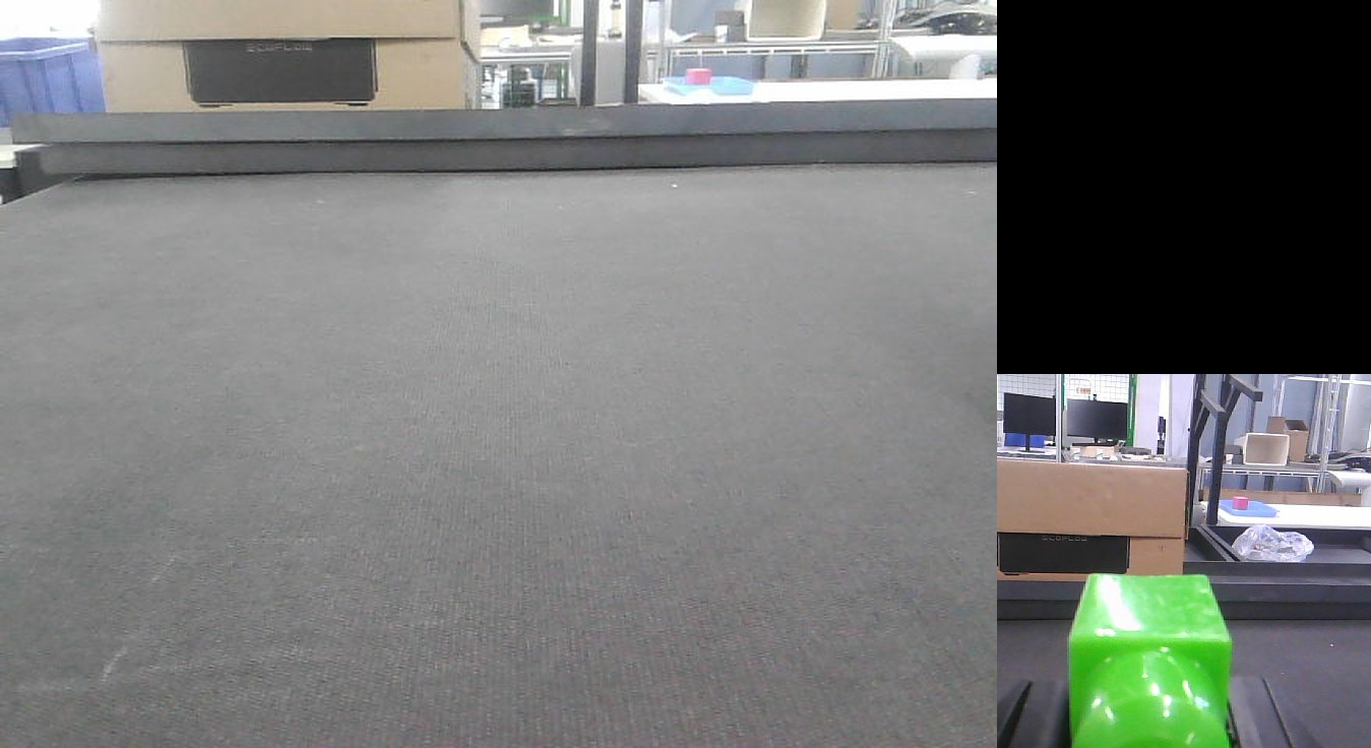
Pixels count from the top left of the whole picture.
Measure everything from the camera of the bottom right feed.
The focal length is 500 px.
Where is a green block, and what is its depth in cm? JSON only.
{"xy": [1150, 638], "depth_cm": 9.4}
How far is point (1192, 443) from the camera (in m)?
1.78
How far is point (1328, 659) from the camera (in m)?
0.82
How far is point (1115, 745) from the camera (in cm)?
8.3
